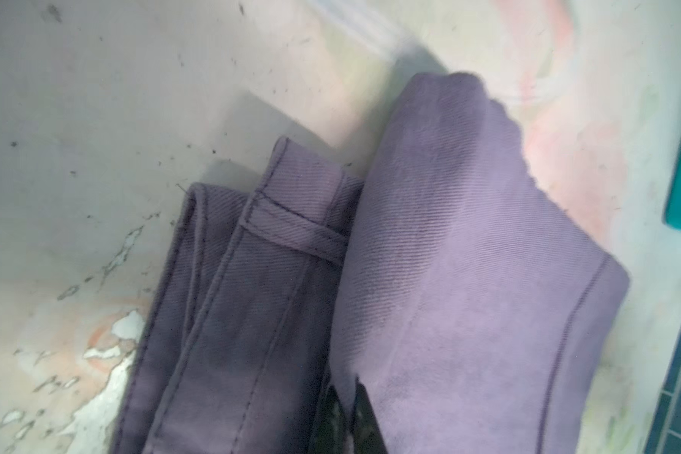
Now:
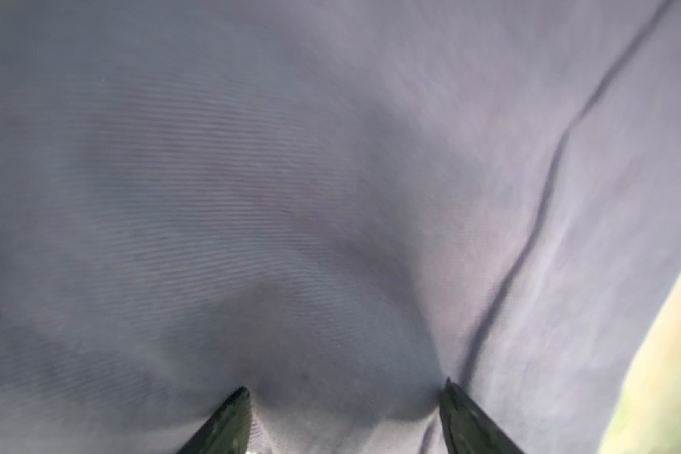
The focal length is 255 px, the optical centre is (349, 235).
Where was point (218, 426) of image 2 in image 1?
on the gripper
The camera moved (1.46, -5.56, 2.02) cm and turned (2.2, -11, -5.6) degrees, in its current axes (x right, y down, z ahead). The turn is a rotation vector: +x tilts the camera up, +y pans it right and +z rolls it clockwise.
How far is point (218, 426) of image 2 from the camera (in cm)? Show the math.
In image 1: it moves with the camera, so can't triangulate
Depth ≈ 7.1 cm
